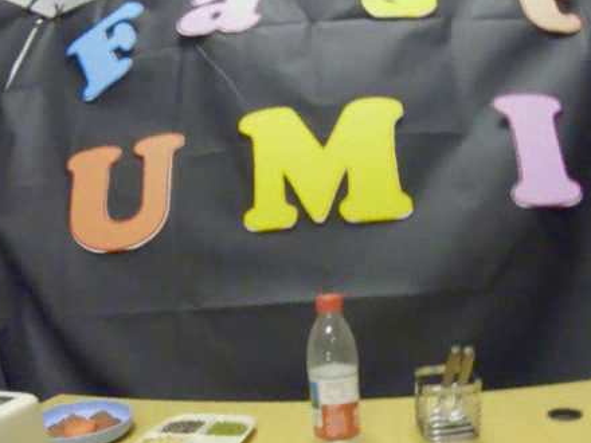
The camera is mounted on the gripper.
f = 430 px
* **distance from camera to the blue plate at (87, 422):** 59.9 cm
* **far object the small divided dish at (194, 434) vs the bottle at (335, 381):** the small divided dish
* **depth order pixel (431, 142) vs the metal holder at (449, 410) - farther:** pixel (431, 142)
